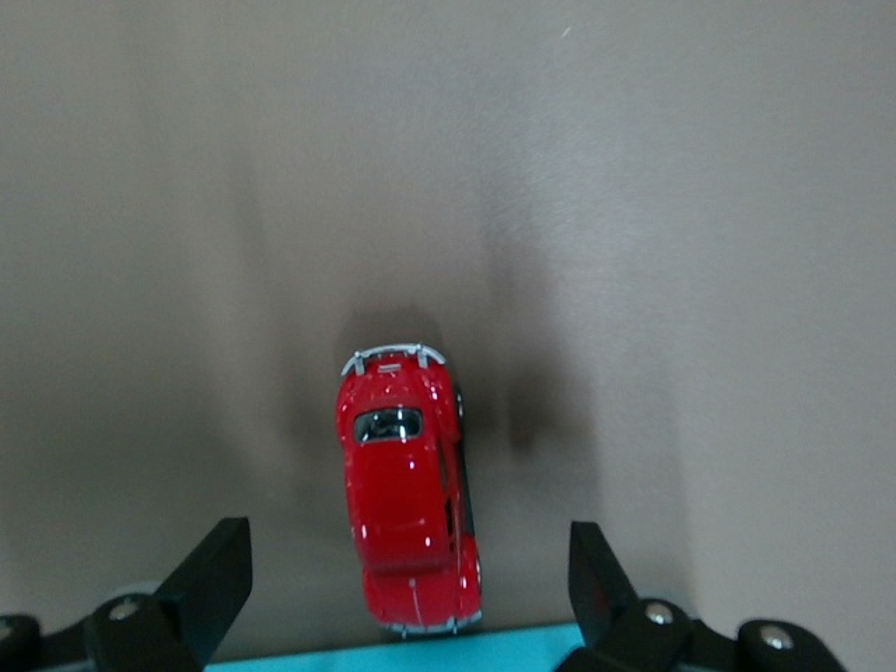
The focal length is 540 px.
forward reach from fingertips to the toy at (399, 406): 1 inch
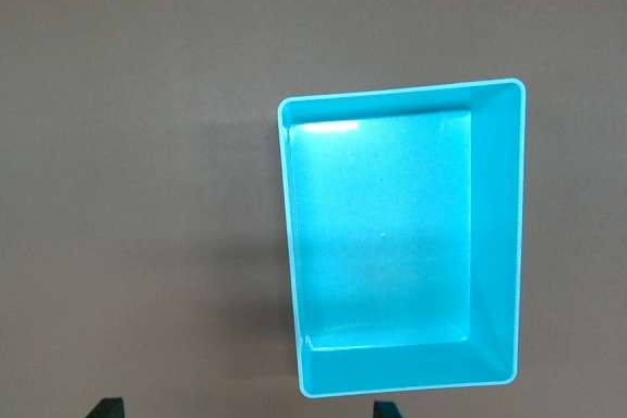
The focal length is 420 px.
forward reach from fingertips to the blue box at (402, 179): 15 inches
